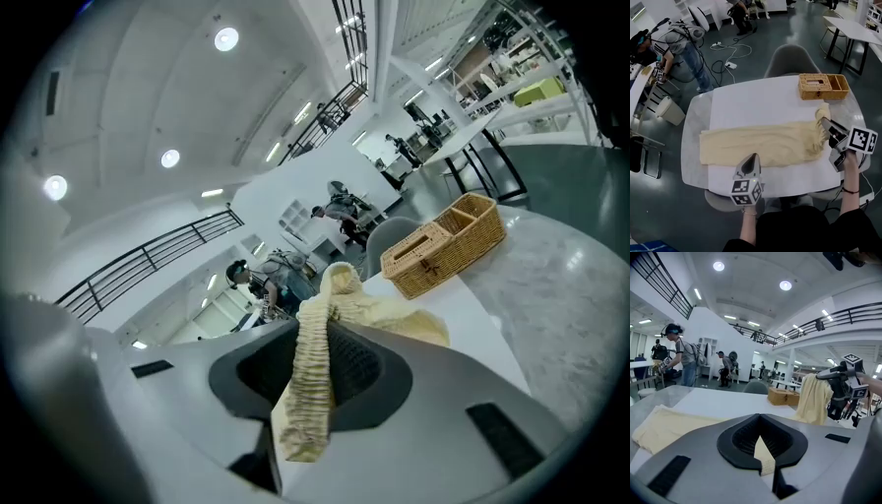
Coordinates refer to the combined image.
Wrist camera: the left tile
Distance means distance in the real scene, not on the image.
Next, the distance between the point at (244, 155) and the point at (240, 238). About 4.69 m, straight-line.
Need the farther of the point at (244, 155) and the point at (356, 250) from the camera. The point at (244, 155) is more distant.
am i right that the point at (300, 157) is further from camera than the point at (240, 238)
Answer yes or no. no
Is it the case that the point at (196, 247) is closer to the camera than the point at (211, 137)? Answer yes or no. yes
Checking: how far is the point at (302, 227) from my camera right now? Roughly 4.01 m.
